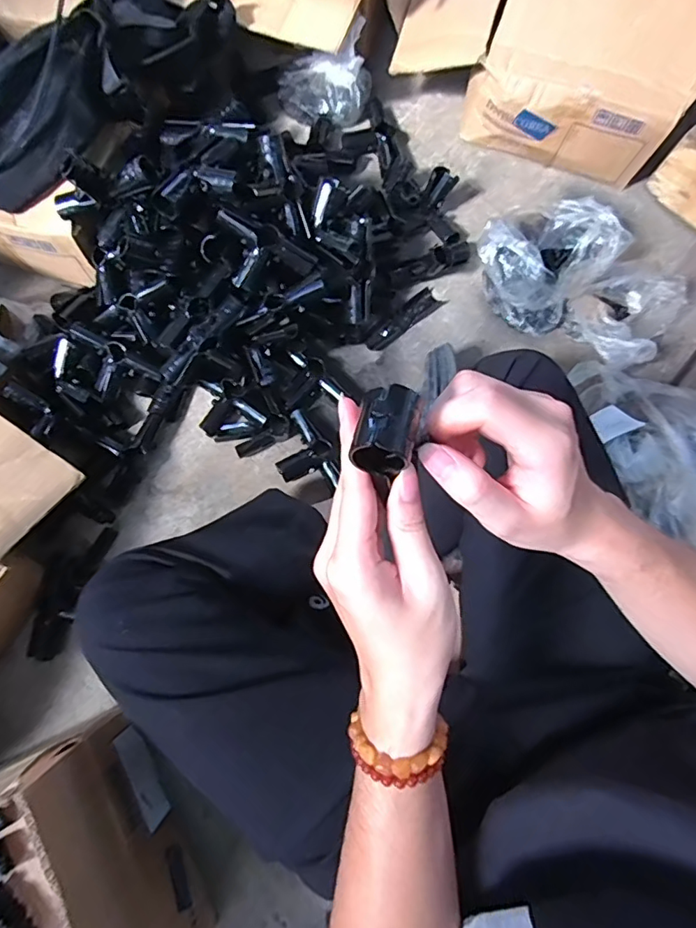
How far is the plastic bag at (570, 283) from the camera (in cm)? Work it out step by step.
Edge pixels: (487, 225), (668, 329)
Real span ≈ 29.1 cm
Apparent span = √((668 − 487)² + (329 − 225)²) = 209 px
Focal length ≈ 520 px
Depth = focal length × real span ÷ apparent span = 520 × 29.1 ÷ 209 = 72.4 cm
